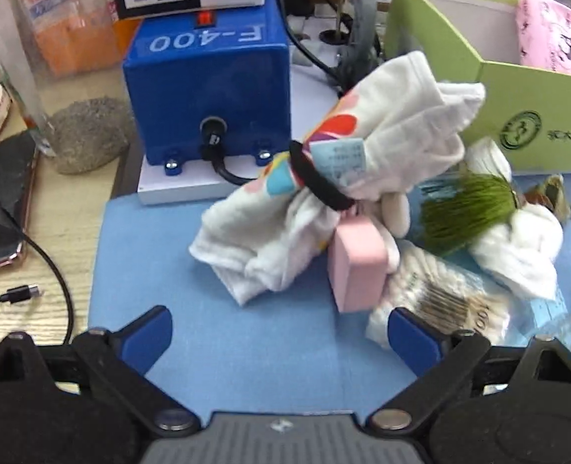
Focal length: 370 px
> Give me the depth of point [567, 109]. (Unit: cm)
18.8 centimetres
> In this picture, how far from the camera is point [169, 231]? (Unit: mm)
228 millimetres
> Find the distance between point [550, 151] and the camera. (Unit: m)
0.223 metres
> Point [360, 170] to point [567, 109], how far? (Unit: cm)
17.4 centimetres
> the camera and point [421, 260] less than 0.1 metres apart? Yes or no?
No
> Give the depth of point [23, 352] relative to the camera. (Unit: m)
0.072 metres
